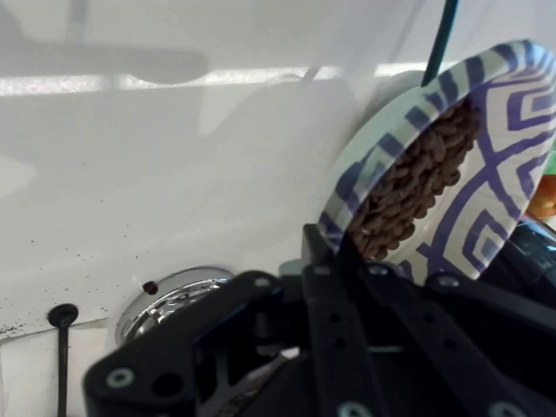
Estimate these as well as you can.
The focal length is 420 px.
Now determine: the scoop at <62, 314> or point <176, 343>, which is farther from the camera? Answer: The scoop at <62, 314>.
Looking at this photo, would you say point <471, 25> is nearer to the camera than point <538, 55>? Answer: No.
Distance of the scoop at <62, 314> relative to point <8, 27>? Answer: ~21.2 centimeters.
Determine whether point <225, 237> is positioned at a distance of less than 30 centimeters from the camera. Answer: No.
How far away from the viewer does point <118, 215> sit? Answer: ~28.8 centimeters.
point <178, 322> or point <8, 27> nearer to camera Answer: Point <178, 322>.
Please compute the straight-line distance between point <176, 343> and point <471, 25>. Answer: ~37.6 centimeters.
